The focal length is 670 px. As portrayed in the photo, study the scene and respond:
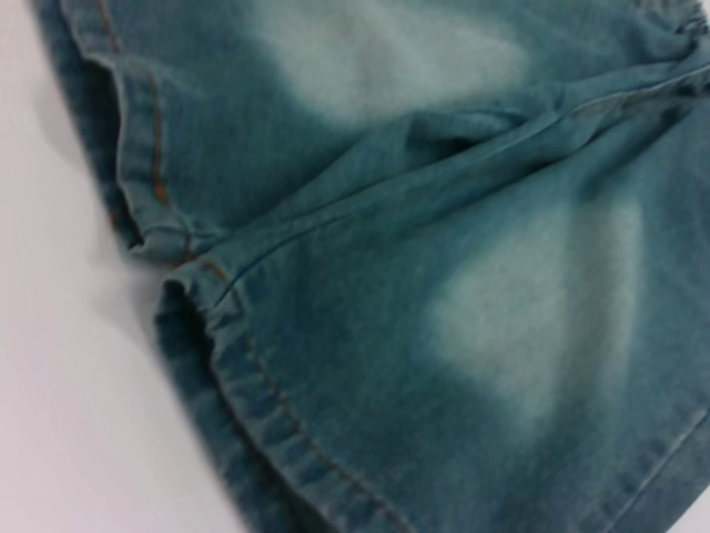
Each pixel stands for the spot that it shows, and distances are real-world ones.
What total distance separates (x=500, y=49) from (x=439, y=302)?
18.2cm

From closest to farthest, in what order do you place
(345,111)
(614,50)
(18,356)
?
(18,356) → (345,111) → (614,50)

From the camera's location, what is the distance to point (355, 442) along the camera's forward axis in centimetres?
24.0

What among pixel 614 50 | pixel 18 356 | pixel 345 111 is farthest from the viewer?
pixel 614 50

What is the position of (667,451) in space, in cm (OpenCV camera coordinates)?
(14.2, 8.0, 30.3)

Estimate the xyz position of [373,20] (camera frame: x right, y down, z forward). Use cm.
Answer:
(1.4, -13.1, 35.7)

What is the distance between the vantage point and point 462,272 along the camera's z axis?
0.970ft

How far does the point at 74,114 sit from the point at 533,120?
0.668 ft

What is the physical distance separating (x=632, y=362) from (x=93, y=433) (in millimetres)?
233

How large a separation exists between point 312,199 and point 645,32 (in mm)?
306

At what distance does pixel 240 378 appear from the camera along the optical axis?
23.2 cm

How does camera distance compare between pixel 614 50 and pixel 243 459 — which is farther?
pixel 614 50

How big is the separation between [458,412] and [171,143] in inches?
6.02

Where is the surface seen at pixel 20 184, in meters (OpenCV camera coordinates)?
(-0.112, -0.029, 0.234)

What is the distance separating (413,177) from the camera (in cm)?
29.3

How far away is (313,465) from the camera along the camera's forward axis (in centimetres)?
23.0

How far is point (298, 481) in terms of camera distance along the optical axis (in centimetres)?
22.5

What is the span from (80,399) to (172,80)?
0.134 meters

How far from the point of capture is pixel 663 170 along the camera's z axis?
0.394 m

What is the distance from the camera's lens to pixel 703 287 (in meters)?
0.374

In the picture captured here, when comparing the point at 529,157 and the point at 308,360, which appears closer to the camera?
the point at 308,360

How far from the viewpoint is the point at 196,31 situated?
29.9 cm

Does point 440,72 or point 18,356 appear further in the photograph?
point 440,72
